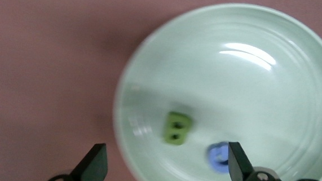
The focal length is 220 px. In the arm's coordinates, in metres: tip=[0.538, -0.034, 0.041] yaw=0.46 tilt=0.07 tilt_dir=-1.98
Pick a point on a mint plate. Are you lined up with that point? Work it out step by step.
Mint plate: pixel (315, 73)
Spot straight below the gripper: (171, 126)
Offset right in the image ~ 0.125 m
Offset up in the image ~ 0.049 m
Image right, in the arm's axes = (cos(yaw), sin(yaw)) = (cos(0.46), sin(0.46)) = (0.896, 0.444)
Image up, in the arm's axes = (-sin(yaw), cos(yaw)) = (-0.444, 0.896)
Move = offset right * image right + offset up * image up = 0.125 * (0.896, 0.444) + 0.049 * (-0.444, 0.896) = (0.090, 0.099) m
Target = tip + move = (0.538, -0.034) + (0.090, 0.099) = (0.628, 0.065) m
Length of the move = sqrt(0.090**2 + 0.099**2) = 0.134 m
Lined up (within 0.02 m)? 0.134 >= 0.02, so no
